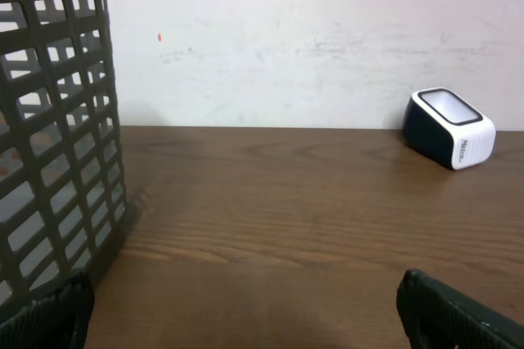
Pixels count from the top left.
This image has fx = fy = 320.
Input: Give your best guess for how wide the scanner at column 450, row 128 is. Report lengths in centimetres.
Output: Probably around 13.9 cm.
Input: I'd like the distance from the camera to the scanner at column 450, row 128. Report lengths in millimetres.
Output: 444 mm, roughly.
